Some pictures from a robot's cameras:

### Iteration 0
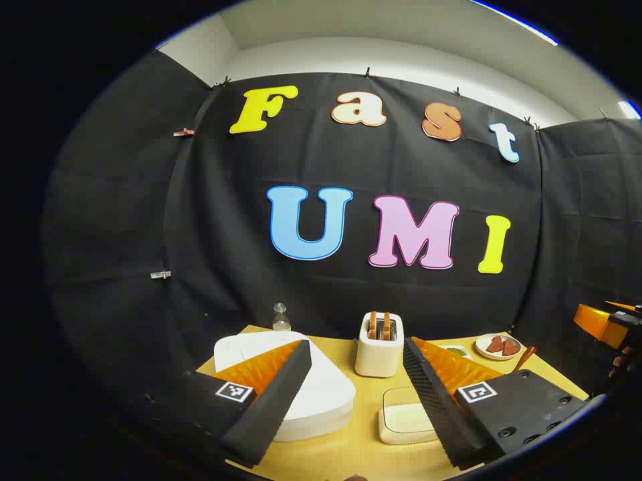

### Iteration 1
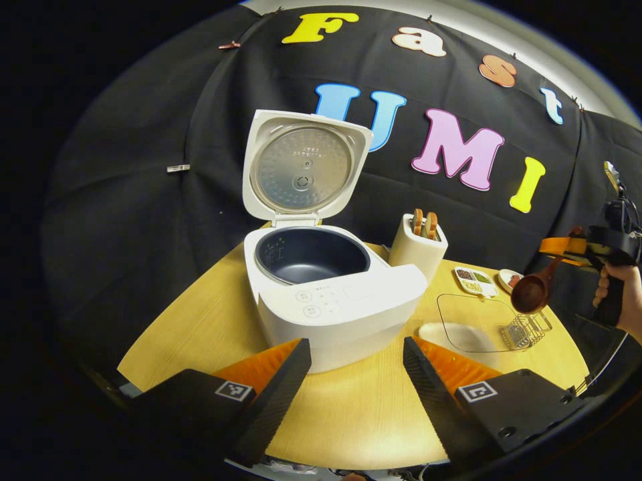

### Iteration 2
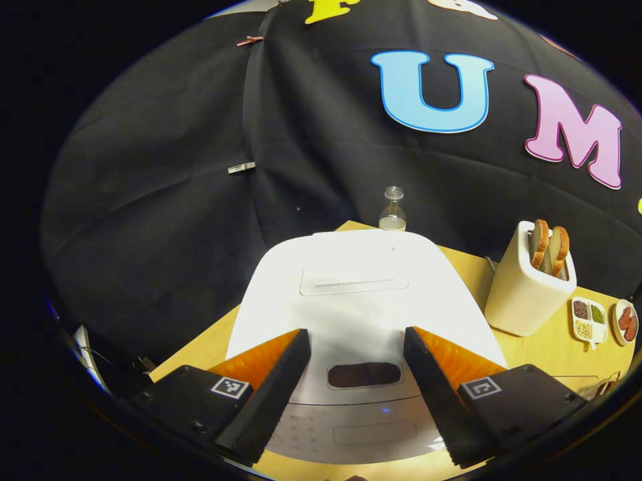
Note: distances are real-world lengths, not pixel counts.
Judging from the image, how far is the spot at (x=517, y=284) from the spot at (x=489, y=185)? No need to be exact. 12 inches
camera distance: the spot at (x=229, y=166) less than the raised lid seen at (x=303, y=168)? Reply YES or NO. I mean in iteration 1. NO
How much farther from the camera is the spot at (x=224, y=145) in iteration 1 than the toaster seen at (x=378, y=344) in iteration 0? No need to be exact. 10 inches
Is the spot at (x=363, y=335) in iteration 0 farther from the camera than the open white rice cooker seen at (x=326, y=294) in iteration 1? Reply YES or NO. YES
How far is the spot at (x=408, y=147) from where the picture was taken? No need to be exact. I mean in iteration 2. 18 inches
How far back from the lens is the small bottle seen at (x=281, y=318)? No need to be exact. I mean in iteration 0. 27 inches
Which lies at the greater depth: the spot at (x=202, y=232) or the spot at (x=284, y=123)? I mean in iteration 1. the spot at (x=202, y=232)
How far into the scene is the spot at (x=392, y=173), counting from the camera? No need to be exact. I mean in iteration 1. 27 inches
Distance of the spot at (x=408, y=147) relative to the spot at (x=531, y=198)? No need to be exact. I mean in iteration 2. 14 inches
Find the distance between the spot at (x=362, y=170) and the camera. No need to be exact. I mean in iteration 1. 28 inches
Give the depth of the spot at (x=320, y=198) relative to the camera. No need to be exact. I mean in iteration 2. 28 inches
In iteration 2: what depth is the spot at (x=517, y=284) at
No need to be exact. 8 inches
